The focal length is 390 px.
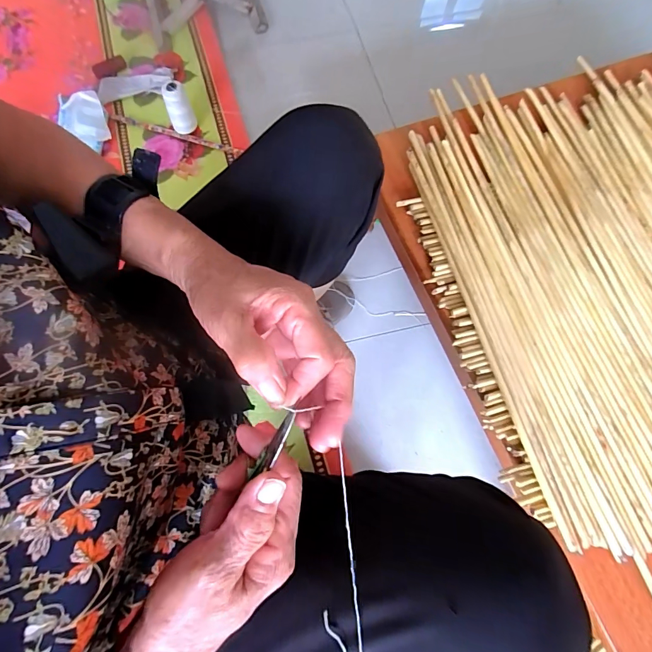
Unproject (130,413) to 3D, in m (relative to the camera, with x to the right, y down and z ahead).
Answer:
(-0.113, 0.049, 0.220)

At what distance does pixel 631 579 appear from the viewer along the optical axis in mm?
447

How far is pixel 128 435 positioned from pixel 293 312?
11.8 cm

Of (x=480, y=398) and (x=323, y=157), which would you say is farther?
(x=480, y=398)

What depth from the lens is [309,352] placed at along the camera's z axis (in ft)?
0.792

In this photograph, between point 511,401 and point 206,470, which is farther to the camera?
point 511,401

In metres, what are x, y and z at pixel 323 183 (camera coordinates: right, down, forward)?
(-0.003, -0.124, 0.322)

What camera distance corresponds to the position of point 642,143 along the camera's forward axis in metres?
0.578

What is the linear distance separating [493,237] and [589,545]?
0.357 m

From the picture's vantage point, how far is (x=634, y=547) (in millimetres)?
440

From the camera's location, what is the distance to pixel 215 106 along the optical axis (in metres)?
0.823

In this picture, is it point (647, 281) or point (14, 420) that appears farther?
point (647, 281)

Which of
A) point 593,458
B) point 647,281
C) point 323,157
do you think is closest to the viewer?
point 323,157

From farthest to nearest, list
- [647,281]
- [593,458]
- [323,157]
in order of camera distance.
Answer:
[647,281], [593,458], [323,157]

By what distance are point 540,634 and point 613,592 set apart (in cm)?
30.4

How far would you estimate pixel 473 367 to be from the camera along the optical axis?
1.607ft

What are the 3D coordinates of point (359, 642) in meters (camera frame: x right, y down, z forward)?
(0.018, 0.186, 0.252)

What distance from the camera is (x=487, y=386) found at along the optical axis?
1.590 feet

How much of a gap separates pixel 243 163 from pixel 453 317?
321 millimetres

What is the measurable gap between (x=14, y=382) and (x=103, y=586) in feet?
0.368

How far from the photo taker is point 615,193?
55.9cm

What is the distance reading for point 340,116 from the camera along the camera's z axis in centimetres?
32.3

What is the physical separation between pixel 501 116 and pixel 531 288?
0.283 metres
